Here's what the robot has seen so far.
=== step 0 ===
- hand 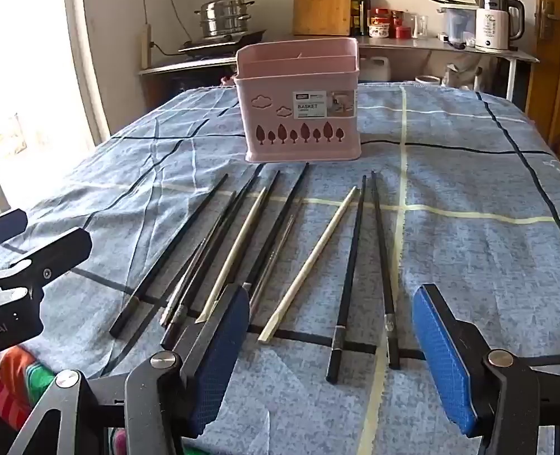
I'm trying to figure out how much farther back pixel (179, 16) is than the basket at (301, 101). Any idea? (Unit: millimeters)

1286 mm

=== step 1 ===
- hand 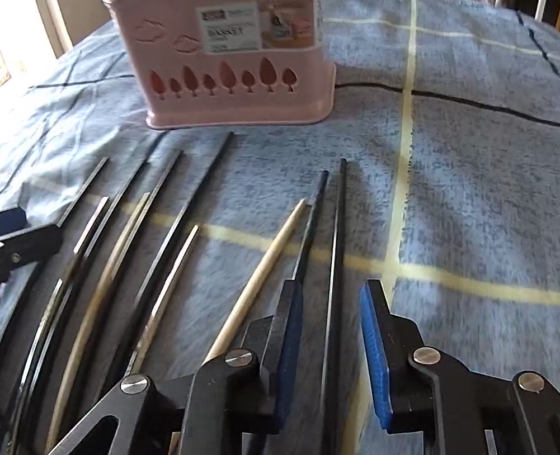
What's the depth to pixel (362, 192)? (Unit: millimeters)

178 mm

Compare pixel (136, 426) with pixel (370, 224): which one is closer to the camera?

Pixel (136, 426)

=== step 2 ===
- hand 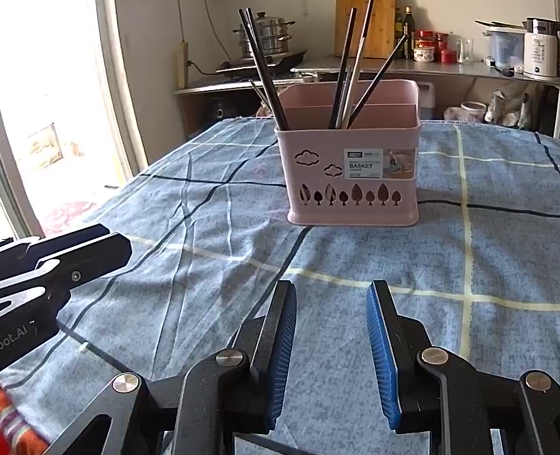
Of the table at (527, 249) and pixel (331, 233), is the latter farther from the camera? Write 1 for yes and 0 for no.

1

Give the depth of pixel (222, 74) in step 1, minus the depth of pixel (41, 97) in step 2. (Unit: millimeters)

-2682 mm

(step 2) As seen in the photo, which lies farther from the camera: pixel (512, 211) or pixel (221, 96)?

Pixel (221, 96)

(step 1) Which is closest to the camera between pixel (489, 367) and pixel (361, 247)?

Pixel (489, 367)

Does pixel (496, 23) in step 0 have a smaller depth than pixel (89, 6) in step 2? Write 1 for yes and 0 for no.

1

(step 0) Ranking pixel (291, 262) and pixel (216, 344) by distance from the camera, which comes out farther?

Pixel (291, 262)

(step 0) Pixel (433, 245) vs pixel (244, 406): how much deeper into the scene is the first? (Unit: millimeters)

86 mm

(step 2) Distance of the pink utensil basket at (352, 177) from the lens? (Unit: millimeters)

343 mm

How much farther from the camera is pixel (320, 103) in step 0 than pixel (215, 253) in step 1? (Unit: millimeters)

208 mm

